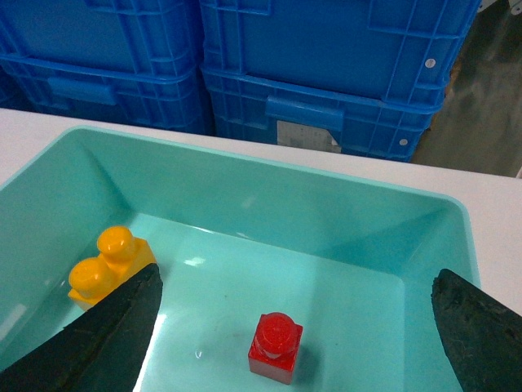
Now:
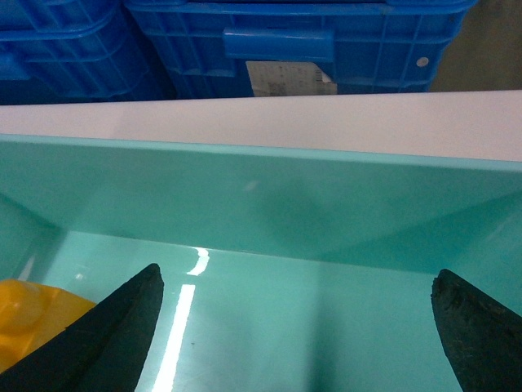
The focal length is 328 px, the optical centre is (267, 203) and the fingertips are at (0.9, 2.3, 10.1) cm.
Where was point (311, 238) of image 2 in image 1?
[312, 236]
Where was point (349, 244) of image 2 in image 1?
[338, 243]
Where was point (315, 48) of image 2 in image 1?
[330, 120]
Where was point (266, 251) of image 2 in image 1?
[280, 244]
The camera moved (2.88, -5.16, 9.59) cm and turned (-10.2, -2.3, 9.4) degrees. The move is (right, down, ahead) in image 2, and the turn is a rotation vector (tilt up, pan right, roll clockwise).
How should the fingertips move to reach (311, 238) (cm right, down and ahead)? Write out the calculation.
Same point in image 1: (312, 236)
Lens distortion: small
Corrected for the turn = (312, 236) rotated by (10.2, 2.3, -9.4) degrees = (325, 169)
Parallax in y = 169 - 238 = -69 px
Pixels from centre = 169 - 203 = -34 px
Depth = (focal length · move down - pixels from centre · move ahead) / parallax = (328 · (-5.16) - (-34) · 9.59) / (-69) = (-1692.48 - (-326.06)) / (-69) = -1366.42 / (-69) = 19.8 cm
Right of the camera = (x - centre x) · depth / focal length = (311 - 267) · 19.8 / 328 = 2.7 cm
Down from the camera = (y - centre y) · depth / focal length = (238 - 203) · 19.8 / 328 = 2.1 cm
From the fingertips = (right, down, depth) - fingertips = (2.7, 2.1, 19.8) - (0.9, 2.3, 10.1) = (1.8, -0.2, 9.7) cm
Is that point where the fingertips would close? no
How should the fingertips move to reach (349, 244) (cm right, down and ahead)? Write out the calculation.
Same point in image 1: (338, 243)
Lens distortion: small
Corrected for the turn = (338, 243) rotated by (10.2, 2.3, -9.4) degrees = (353, 171)
Parallax in y = 171 - 244 = -73 px
Pixels from centre = 171 - 203 = -32 px
Depth = (focal length · move down - pixels from centre · move ahead) / parallax = (328 · (-5.16) - (-32) · 9.59) / (-73) = (-1692.48 - (-306.88)) / (-73) = -1385.6 / (-73) = 19.0 cm
Right of the camera = (x - centre x) · depth / focal length = (349 - 267) · 19.0 / 328 = 4.8 cm
Down from the camera = (y - centre y) · depth / focal length = (244 - 203) · 19.0 / 328 = 2.4 cm
From the fingertips = (right, down, depth) - fingertips = (4.8, 2.4, 19.0) - (0.9, 2.3, 10.1) = (3.9, 0.1, 8.9) cm
Is that point where the fingertips would close? no
